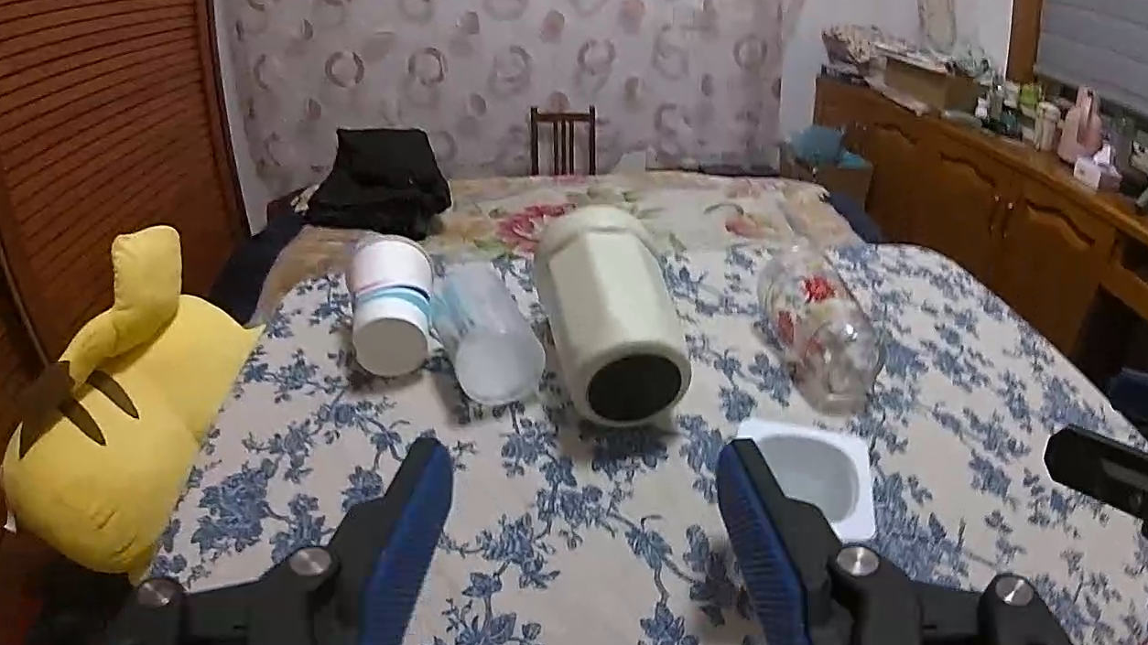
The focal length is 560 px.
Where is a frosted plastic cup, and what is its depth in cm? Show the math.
Position in the image: (492, 348)
Edge pixels: (447, 353), (522, 315)
Size in the image = sqrt((522 - 447)^2 + (353 - 315)^2) = 84 px
Actual size: about 5.2 cm
Distance = focal length * actual size / size in the image = 560 * 5.2 / 84 = 34.7 cm
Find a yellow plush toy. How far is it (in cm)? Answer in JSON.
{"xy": [126, 467], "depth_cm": 40.0}
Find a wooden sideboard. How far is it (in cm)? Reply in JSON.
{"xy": [1001, 208], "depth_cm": 123.5}
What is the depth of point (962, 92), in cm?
143.1
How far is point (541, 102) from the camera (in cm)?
201.9
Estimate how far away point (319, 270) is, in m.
0.958
